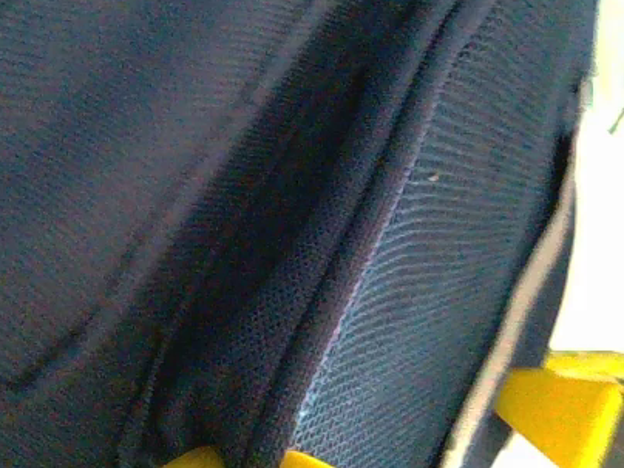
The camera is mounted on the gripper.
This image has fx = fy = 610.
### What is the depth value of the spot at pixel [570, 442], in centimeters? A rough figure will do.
The camera is 19 cm from the spot at pixel [570, 442].

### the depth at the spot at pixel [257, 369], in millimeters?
Looks like 84 mm.

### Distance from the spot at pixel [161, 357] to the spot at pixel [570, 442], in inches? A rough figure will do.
Close to 6 in.

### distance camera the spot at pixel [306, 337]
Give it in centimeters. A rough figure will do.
Depth: 8 cm.

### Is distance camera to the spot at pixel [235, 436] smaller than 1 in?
no

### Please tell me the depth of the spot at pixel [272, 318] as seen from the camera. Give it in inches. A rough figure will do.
Its depth is about 3 in.

